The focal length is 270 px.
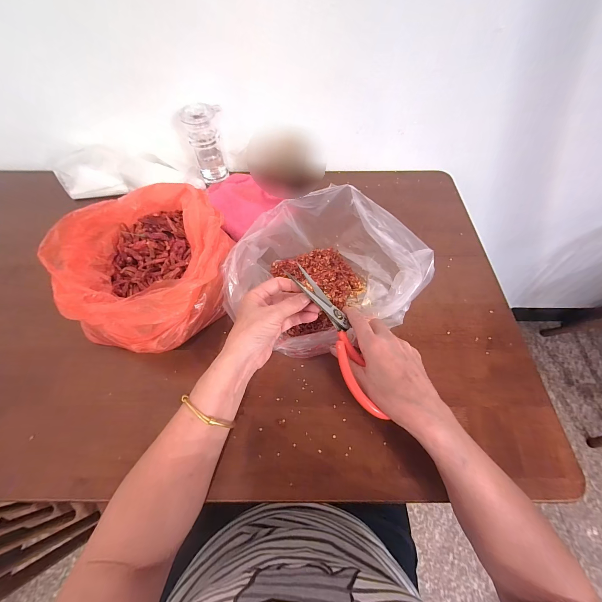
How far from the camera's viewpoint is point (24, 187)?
578 millimetres

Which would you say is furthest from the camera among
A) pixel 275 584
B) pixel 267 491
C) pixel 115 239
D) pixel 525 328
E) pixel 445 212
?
pixel 525 328

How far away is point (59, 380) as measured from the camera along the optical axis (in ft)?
1.220

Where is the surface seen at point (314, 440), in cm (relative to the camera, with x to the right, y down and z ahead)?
(1.7, 17.1, 33.2)

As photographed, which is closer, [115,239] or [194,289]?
[194,289]

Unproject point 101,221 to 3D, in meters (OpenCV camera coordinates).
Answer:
(-0.303, -0.121, 0.411)

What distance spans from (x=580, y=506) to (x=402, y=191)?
1212mm

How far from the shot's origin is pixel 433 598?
79.3 cm

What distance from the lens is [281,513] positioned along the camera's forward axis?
1.280ft

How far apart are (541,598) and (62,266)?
614mm

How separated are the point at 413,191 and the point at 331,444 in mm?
509

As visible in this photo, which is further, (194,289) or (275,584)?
(194,289)

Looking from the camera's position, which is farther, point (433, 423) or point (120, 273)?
point (120, 273)

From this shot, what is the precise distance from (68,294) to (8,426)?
0.190 meters

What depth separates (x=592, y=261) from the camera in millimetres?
936

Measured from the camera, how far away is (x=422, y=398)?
10.26 inches

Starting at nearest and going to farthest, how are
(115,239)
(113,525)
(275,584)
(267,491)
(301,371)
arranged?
(275,584) < (113,525) < (267,491) < (301,371) < (115,239)

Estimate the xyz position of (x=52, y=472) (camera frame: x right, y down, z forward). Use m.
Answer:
(-0.291, 0.200, 0.317)

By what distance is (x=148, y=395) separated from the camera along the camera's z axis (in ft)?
1.188

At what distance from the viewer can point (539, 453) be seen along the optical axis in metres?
0.324

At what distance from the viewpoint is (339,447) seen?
328mm

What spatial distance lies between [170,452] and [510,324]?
19.01 inches

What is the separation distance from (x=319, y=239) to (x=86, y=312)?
337mm
